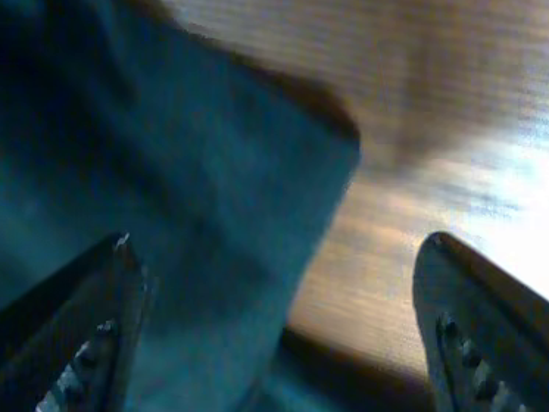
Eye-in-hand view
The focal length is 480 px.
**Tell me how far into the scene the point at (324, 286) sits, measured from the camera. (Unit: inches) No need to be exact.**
5 inches

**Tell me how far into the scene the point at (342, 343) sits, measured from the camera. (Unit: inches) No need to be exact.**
6 inches

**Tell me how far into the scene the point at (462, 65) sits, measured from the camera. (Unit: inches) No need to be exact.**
4 inches

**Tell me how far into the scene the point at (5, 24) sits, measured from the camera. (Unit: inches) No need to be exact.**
5 inches

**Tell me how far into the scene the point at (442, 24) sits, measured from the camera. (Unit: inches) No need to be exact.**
3 inches

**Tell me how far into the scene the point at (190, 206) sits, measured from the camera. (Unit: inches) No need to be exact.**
5 inches

